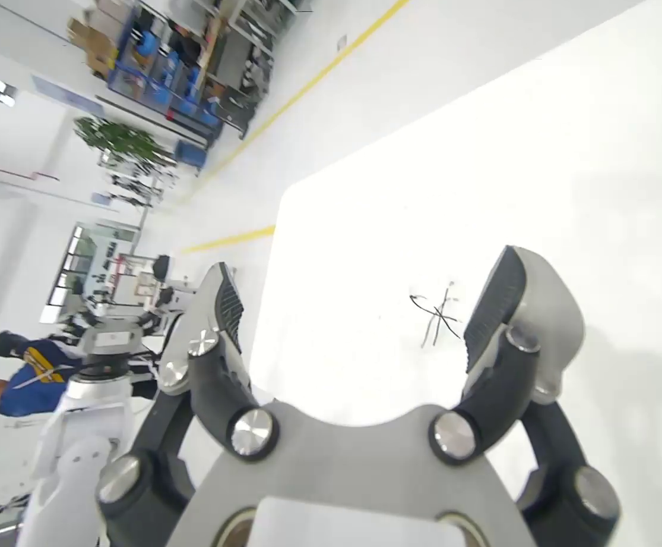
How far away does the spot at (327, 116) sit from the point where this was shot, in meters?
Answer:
Roughly 2.13 meters from the viewpoint.
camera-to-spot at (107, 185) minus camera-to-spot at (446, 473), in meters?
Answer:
5.94 meters more distance.
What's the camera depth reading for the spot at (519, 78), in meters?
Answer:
0.33 meters, roughly.
